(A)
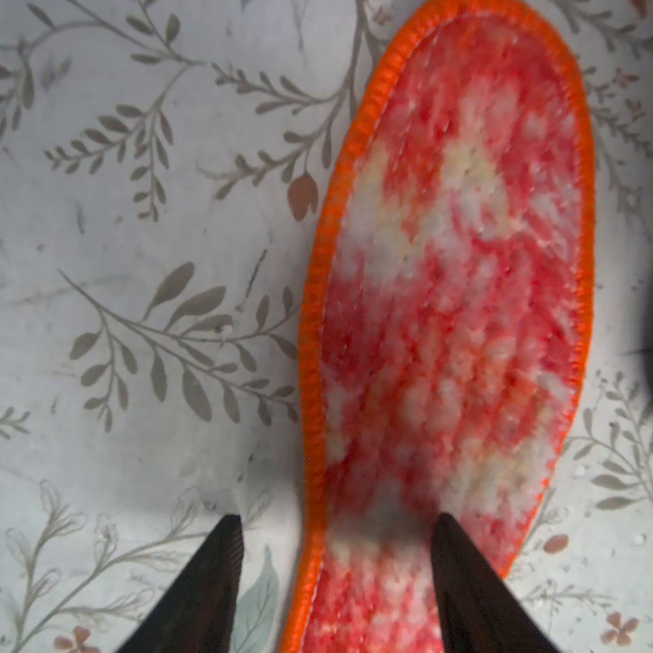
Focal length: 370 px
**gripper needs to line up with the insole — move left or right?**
Right

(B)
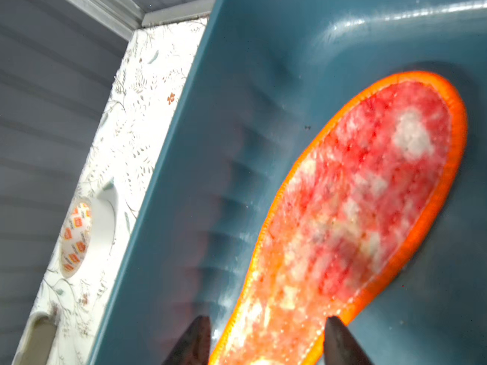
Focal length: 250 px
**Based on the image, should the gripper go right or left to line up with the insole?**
Right

